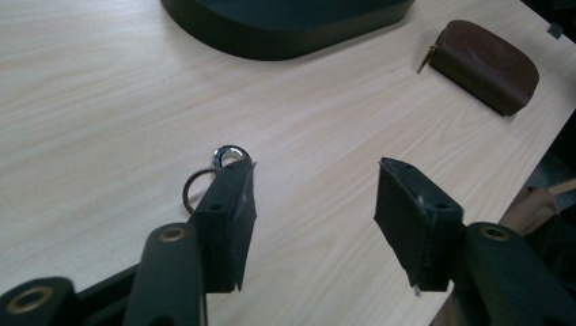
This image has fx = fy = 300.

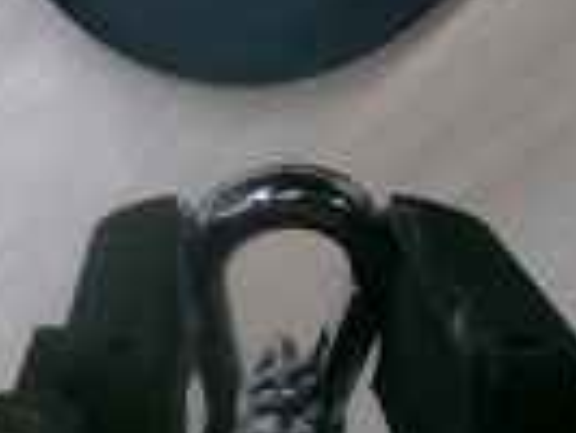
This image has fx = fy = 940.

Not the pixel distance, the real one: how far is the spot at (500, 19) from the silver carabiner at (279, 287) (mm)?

107

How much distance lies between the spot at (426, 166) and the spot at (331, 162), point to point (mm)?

30

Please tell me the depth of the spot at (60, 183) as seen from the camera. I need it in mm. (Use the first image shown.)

146

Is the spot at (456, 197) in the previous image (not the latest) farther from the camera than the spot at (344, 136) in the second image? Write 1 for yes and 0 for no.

0

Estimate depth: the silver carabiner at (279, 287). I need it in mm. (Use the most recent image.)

295

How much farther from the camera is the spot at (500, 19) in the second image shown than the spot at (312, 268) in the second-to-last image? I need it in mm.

134

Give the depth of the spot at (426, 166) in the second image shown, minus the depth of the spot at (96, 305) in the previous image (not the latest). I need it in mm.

236

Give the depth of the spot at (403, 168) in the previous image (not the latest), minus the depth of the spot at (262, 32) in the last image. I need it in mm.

-198

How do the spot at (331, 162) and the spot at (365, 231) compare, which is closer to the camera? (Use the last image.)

spot at (365, 231)

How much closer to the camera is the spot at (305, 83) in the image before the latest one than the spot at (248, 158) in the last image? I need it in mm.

60

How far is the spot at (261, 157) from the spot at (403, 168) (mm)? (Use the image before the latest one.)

110

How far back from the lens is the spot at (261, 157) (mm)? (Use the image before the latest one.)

187

